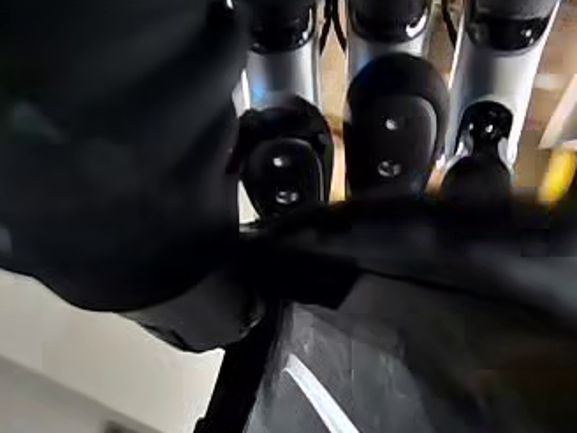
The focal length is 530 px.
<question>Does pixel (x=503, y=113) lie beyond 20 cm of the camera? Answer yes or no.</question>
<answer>No.</answer>
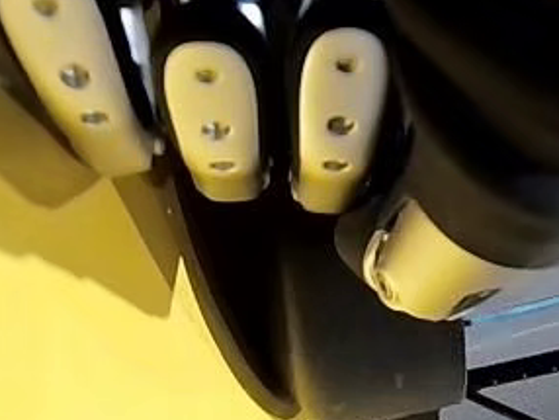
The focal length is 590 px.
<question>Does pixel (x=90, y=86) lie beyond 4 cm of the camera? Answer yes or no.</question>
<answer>Yes.</answer>
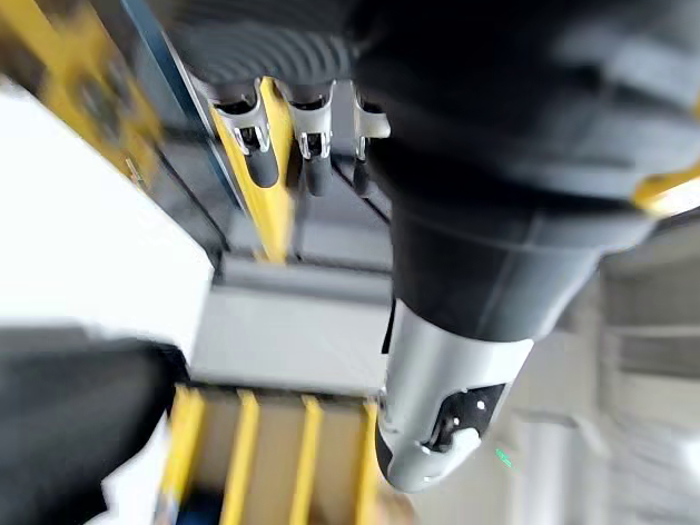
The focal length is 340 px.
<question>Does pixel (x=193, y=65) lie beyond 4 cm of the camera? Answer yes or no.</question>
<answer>Yes.</answer>
